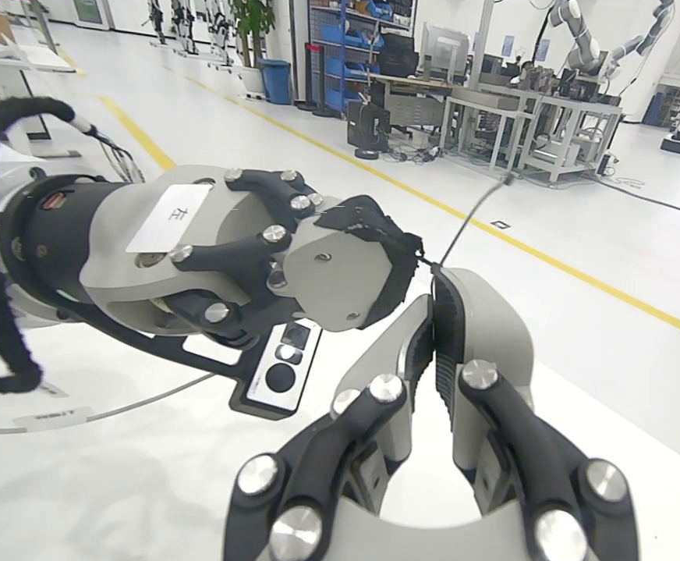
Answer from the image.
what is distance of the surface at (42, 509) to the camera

0.29 m

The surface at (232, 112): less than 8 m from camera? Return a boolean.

true

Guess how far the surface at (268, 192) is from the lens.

0.16 m

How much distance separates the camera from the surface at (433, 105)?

3.90 m

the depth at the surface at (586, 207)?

2.76 m

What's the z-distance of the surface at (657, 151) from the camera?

4.25 m

